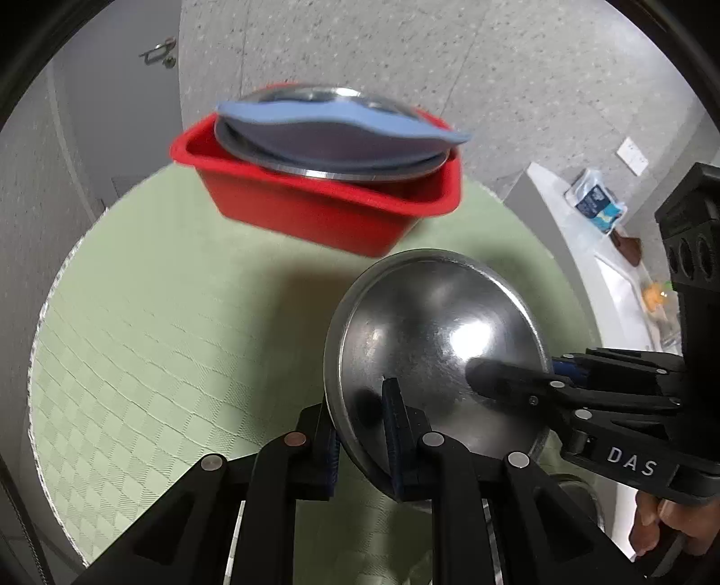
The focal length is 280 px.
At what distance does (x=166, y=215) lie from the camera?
9.47 inches

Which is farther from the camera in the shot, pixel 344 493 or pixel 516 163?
pixel 516 163

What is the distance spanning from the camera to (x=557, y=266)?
0.33 metres

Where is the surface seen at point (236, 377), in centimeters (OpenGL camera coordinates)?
(-8.7, -4.8, -18.4)

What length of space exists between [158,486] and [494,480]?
0.684 feet

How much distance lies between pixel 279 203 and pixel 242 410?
157 mm

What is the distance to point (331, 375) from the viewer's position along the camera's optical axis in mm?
101

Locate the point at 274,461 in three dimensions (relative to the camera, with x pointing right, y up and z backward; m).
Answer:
(-0.023, -0.041, -0.065)

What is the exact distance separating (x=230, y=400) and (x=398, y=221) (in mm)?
172

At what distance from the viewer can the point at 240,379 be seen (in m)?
0.18

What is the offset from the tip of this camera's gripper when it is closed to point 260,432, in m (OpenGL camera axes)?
(-0.067, -0.048, -0.040)

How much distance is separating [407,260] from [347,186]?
63 millimetres

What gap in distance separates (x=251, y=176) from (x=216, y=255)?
101 mm

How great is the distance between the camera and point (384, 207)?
0.16 m

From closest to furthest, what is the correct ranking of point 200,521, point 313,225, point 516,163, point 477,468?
point 200,521 < point 477,468 < point 313,225 < point 516,163

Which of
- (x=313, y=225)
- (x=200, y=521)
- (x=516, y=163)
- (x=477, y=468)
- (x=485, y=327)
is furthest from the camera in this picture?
(x=516, y=163)

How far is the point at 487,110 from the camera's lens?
65.3 centimetres

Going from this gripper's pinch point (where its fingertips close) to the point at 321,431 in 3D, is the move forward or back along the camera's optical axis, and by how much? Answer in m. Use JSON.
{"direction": "back", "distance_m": 0.048}

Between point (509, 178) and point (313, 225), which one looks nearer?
point (313, 225)

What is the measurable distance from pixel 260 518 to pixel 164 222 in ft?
0.99

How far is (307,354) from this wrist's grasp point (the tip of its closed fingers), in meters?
0.08

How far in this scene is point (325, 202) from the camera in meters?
0.19

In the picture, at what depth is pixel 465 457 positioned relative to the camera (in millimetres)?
65

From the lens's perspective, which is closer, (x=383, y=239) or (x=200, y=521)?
(x=200, y=521)

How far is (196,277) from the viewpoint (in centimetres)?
21.6

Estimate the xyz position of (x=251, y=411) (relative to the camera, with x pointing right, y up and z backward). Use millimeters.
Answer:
(-74, -70, -175)

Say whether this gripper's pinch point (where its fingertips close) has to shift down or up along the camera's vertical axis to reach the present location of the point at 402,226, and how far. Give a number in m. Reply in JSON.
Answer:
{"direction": "up", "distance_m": 0.095}
